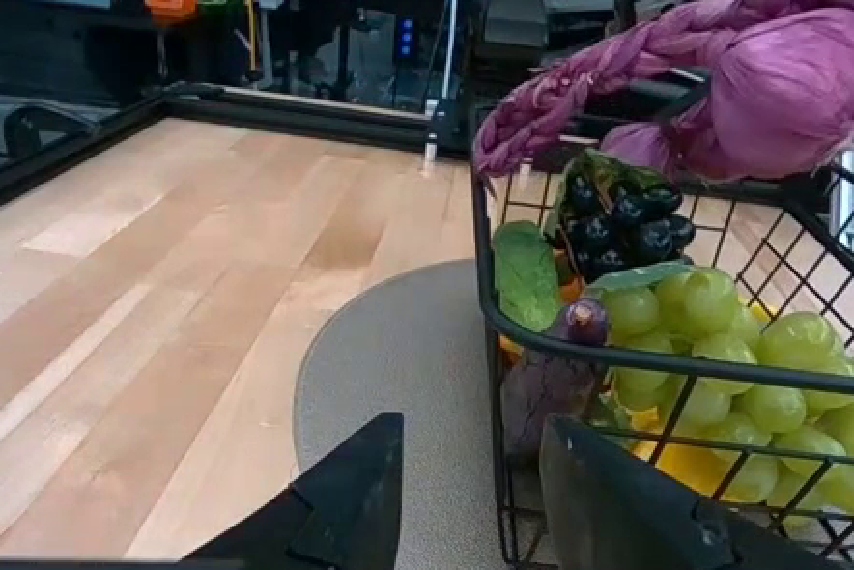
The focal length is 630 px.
Question: Please estimate how far the purple eggplant lies ahead of the gripper tips along its pointing axis. Report lengths in millimeters. Just the number.
Answer: 141

Question: To grab the purple eggplant, do I steer left or right?
Answer: right

